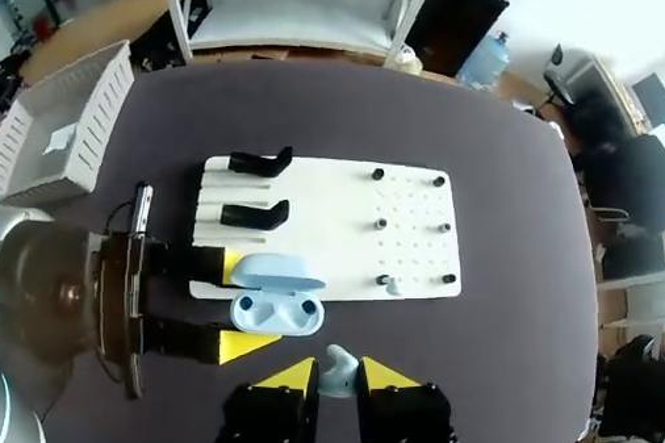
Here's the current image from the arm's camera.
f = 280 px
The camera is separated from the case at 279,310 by 141 millimetres.
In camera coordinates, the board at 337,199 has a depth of 296 millimetres.
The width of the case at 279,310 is 40 millimetres.
